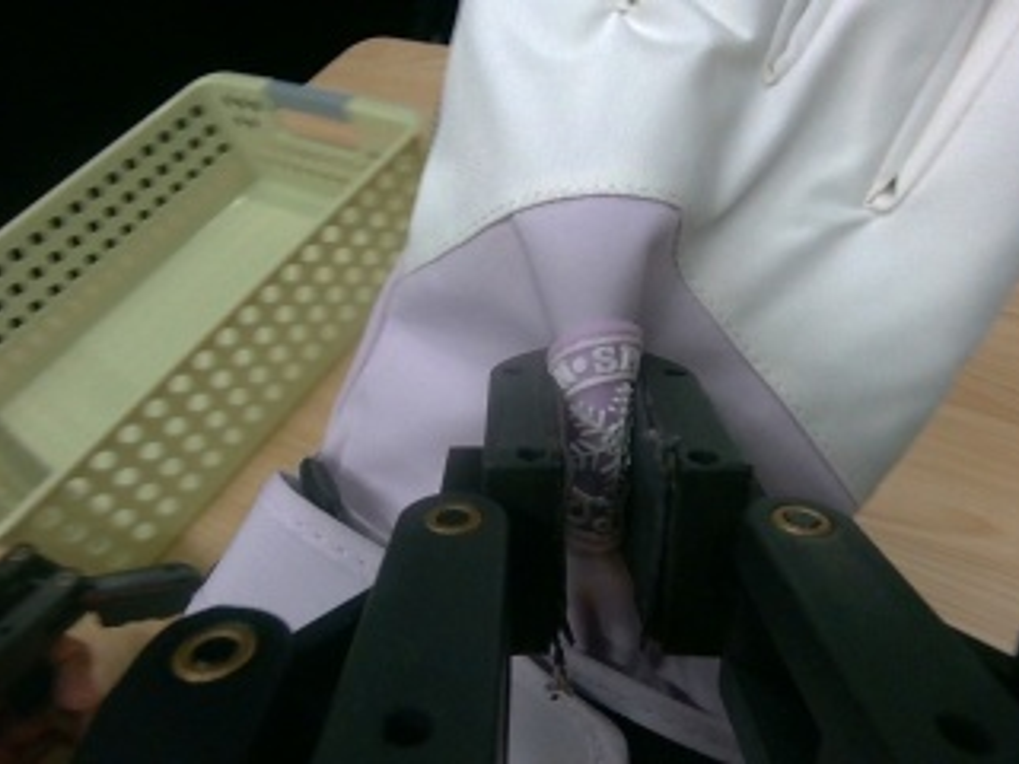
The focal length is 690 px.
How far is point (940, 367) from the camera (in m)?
0.11
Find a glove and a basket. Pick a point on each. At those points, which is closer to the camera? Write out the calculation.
Glove: at (746, 183), depth ≈ 10.5 cm
Basket: at (81, 377), depth ≈ 43.7 cm
Depths: 10.5 < 43.7
Closer: glove
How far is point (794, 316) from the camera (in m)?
0.11
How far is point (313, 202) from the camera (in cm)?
49.2
